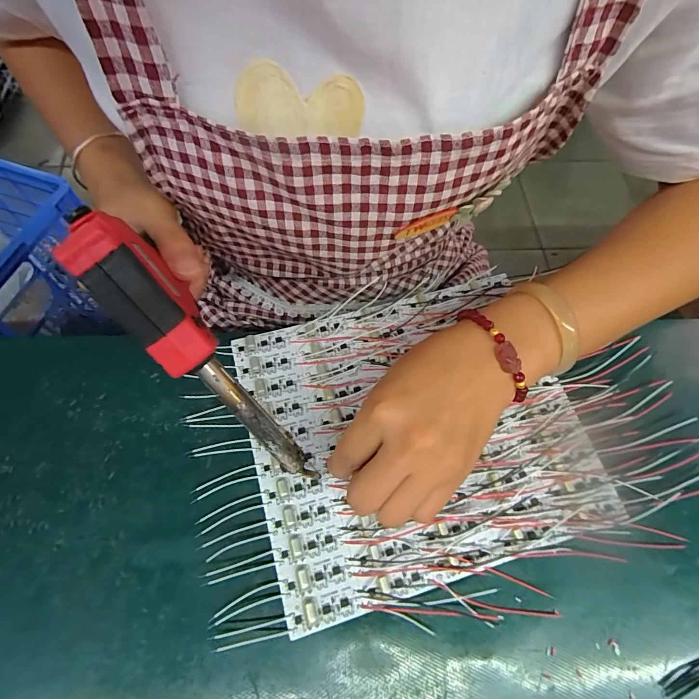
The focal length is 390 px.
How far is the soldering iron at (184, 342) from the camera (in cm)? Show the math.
Opposite edges: (69, 224), (317, 474)
True size across the view ≈ 19.3 cm
Apparent size = √((317 - 69)² + (474 - 224)²) = 352 px
Depth = focal length × true size / apparent size = 390 × 19.3 / 352 = 21.4 cm
